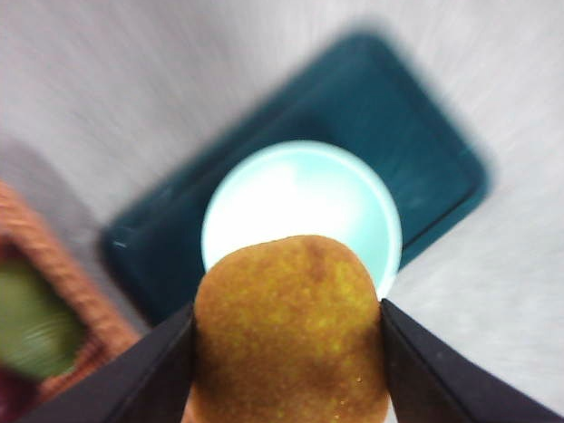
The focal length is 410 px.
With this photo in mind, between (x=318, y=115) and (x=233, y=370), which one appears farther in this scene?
(x=318, y=115)

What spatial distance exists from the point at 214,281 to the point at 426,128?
0.241 metres

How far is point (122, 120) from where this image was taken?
30.6cm

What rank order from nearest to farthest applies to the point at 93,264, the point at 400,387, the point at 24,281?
the point at 400,387, the point at 24,281, the point at 93,264

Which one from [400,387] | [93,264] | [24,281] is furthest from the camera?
[93,264]

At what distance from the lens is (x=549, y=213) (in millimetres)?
304

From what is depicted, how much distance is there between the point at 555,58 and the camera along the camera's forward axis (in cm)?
30.5

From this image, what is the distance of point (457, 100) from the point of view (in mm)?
305

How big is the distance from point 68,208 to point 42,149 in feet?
0.155

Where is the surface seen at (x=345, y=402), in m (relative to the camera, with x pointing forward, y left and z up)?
(0.100, -0.016, -0.047)

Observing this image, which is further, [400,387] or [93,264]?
[93,264]

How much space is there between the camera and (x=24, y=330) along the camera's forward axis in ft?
0.796

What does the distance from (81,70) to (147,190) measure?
0.332ft

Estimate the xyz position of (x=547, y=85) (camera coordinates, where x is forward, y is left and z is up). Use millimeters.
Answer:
(305, -198, 94)

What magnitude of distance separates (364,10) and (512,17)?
0.110 m

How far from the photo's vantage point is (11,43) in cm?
30.6

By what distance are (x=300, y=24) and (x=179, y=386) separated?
0.903ft

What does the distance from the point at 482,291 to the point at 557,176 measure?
4.03 inches

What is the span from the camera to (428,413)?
0.085 metres

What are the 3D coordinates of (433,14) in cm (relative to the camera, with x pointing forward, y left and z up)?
(30.5, -11.2, 14.6)

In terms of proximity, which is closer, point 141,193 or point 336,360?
point 336,360

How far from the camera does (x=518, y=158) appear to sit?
30.5 centimetres

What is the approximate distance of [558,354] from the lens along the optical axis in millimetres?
302
